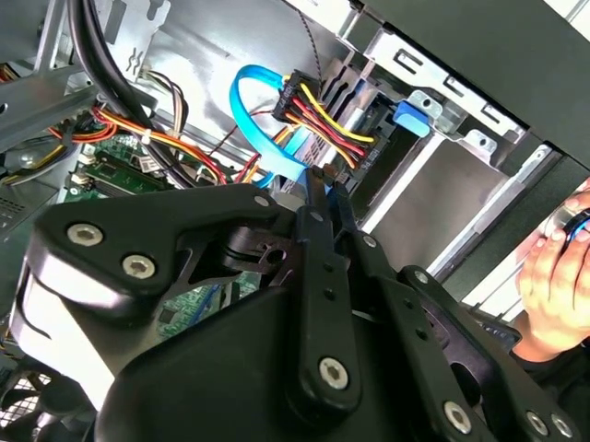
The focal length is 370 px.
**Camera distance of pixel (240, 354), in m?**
roughly 0.068 metres

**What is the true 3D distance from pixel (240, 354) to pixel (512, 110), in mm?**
roughly 147 millimetres

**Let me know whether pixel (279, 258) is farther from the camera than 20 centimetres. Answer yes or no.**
no

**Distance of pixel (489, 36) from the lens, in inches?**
roughly 5.3 inches

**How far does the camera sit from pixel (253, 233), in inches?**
roughly 4.3 inches

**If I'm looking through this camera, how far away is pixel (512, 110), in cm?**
roughly 14.9 centimetres

